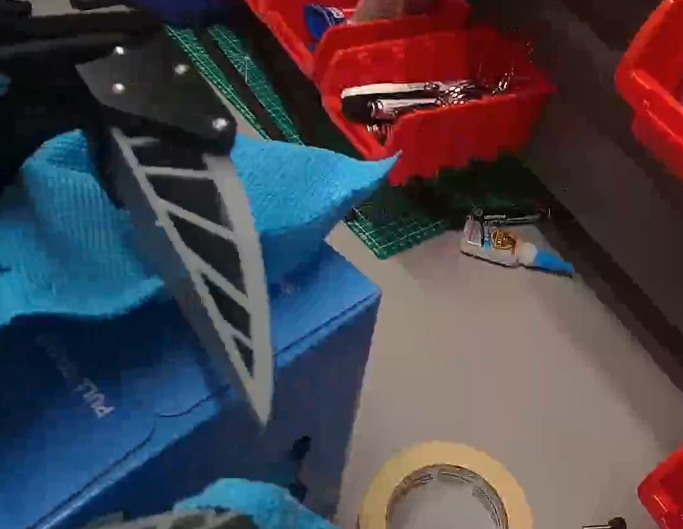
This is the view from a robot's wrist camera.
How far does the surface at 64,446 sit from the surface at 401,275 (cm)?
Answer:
around 40.8 centimeters
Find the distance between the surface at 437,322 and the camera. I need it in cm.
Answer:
around 53.9 centimeters
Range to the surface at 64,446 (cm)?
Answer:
around 18.7 centimeters
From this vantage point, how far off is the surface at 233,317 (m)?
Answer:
around 0.144 meters
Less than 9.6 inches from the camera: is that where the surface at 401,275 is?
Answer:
no
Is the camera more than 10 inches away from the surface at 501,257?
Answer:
yes
